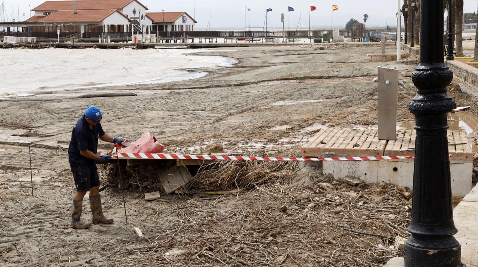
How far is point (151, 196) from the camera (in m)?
7.434
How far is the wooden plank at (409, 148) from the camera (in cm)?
752.7
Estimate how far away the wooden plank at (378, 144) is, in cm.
714.1
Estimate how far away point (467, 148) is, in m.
6.805
